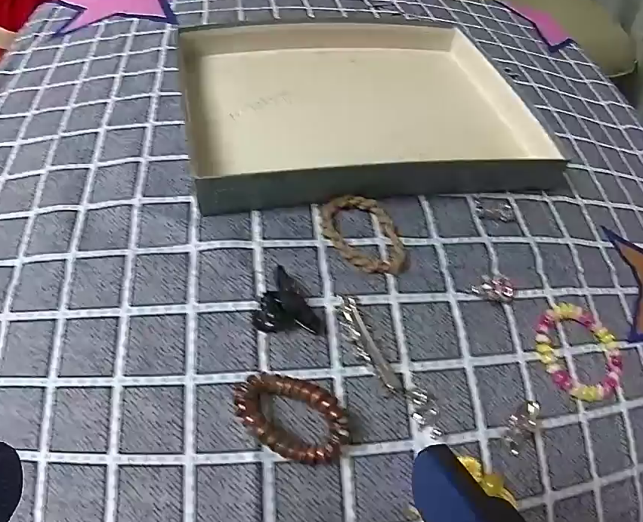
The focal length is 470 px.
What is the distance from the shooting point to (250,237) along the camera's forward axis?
28.9 cm

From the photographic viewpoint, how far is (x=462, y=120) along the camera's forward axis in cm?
39.0

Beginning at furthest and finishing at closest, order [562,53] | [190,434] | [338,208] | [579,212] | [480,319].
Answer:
[562,53], [579,212], [338,208], [480,319], [190,434]

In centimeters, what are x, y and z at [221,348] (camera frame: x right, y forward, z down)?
(-5.3, 24.5, 4.7)

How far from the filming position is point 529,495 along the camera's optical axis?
0.716 feet

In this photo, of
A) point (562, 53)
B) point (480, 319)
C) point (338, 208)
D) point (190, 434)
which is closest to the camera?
point (190, 434)

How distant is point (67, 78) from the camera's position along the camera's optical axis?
383 mm

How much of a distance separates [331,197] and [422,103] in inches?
6.17

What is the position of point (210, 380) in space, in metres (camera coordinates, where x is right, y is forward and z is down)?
(-0.057, 0.234, 0.063)

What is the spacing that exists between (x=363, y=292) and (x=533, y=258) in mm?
135

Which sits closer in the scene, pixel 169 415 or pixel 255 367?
pixel 169 415

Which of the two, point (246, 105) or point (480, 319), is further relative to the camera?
point (246, 105)

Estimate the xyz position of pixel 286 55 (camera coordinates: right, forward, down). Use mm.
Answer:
(-25, 419, -198)

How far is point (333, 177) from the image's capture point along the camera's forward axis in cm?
29.3

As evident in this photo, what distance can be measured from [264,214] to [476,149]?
0.19 metres

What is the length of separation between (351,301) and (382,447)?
8.6 centimetres

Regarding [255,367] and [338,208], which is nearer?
[255,367]

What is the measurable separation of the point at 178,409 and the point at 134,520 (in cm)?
6.2

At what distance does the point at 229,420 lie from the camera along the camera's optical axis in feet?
0.73

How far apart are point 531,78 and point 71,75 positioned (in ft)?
1.62

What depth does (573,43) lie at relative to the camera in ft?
1.88

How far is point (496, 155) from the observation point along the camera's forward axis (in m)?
0.37

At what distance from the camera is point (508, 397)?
9.87 inches
